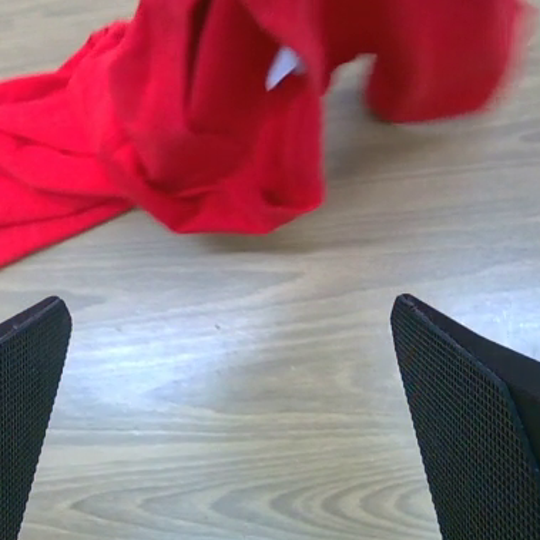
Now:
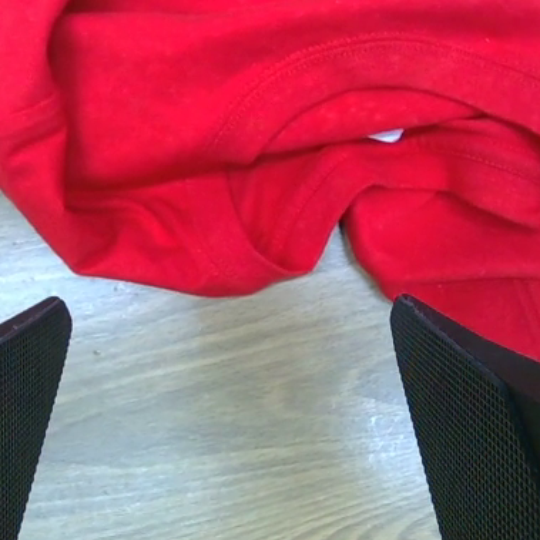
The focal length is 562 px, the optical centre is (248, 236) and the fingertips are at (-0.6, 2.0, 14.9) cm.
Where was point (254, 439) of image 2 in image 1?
[324, 405]
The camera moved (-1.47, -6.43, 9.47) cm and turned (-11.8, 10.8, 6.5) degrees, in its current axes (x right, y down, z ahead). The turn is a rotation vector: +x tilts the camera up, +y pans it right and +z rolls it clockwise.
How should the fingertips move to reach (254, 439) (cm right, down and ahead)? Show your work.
Match in image 1: (324, 405)
Lens distortion: small
Without the rotation = (324, 405) rotated by (11.8, -10.8, -6.5) degrees = (228, 280)
Parallax in y = 280 - 439 = -159 px
Pixels from centre = 280 - 236 = 44 px
Depth = (focal length * move down - pixels from centre * move ahead) / parallax = (562 * (-6.43) - 44 * 9.47) / (-159) = (-3613.66 - 416.68) / (-159) = -4030.34 / (-159) = 25.3 cm
Right of the camera = (x - centre x) * depth / focal length = (254 - 248) * 25.3 / 562 = 0.3 cm
Down from the camera = (y - centre y) * depth / focal length = (439 - 236) * 25.3 / 562 = 9.1 cm
From the fingertips = (right, down, depth) - fingertips = (0.3, 9.1, 25.3) - (-0.6, 2.0, 14.9) = (0.9, 7.1, 10.4) cm
Between the fingers? no
